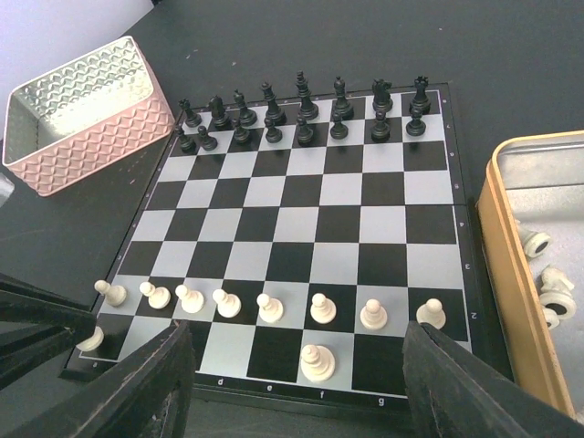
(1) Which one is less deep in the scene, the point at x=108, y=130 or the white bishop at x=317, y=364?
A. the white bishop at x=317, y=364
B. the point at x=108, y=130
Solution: A
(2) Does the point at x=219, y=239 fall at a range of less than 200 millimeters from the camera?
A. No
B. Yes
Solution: A
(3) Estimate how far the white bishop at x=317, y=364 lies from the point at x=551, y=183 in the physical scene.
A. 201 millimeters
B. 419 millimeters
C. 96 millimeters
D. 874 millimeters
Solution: A
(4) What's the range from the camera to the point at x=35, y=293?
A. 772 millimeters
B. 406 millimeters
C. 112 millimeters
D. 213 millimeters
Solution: D
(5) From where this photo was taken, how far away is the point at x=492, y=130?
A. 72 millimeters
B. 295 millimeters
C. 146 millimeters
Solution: B
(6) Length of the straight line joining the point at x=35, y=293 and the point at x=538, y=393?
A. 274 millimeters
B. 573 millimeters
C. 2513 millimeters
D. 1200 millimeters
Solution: A
